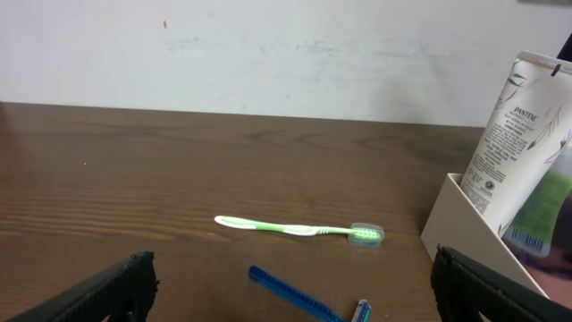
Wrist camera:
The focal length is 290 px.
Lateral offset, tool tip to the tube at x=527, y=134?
18 cm to the right
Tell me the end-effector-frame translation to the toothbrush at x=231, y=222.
7 cm to the left, 14 cm down and 20 cm forward
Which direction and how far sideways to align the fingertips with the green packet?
20 cm to the right
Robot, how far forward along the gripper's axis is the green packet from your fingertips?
11 cm
